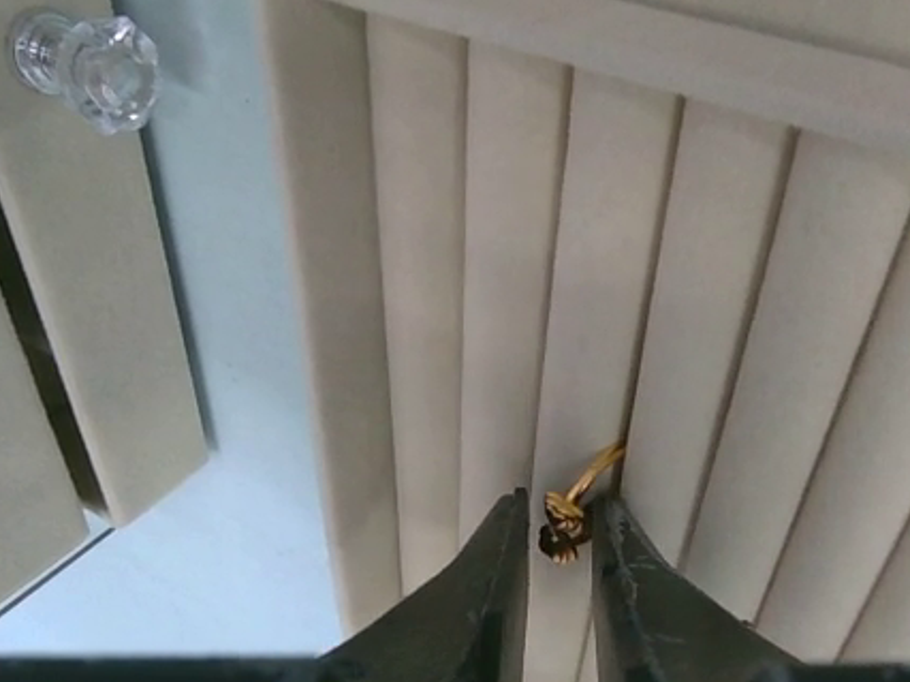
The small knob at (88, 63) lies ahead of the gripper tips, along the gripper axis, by 5 centimetres.
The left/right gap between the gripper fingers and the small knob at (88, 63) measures 8 centimetres left.
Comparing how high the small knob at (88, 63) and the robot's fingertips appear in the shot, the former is higher.
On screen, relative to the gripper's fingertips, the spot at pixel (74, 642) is lower.
